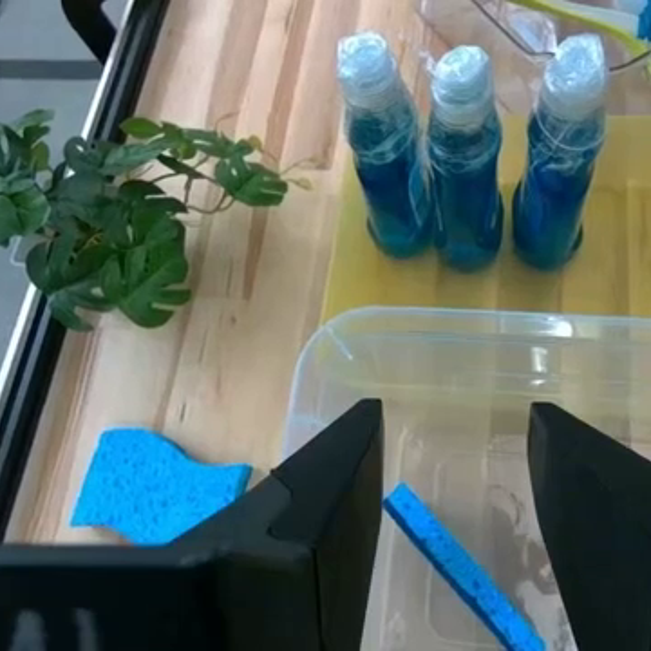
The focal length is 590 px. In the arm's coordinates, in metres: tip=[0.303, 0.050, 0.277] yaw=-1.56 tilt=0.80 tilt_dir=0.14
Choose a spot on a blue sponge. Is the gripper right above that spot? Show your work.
Blue sponge: at (452, 577)
Going straight down, the gripper lands at: (492, 554)
Error right in the picture ≈ -0.019 m
Error up in the picture ≈ -0.017 m
Picture right, in the arm's axes = (cos(yaw), sin(yaw)) = (cos(-1.56), sin(-1.56)) = (0.011, -1.000)
Picture up, in the arm's axes = (-sin(yaw), cos(yaw)) = (1.000, 0.011)
Move = error right × picture right + error up × picture up = -0.019 × (0.011, -1.000) + (-0.017) × (1.000, 0.011) = (-0.017, 0.019) m
Target = tip + move = (0.303, 0.050) + (-0.017, 0.019) = (0.286, 0.069) m
Distance to move = √((-0.017)² + 0.019²) = 0.025 m
Lined up (within 0.02 m)? 0.025 ≥ 0.02, so no
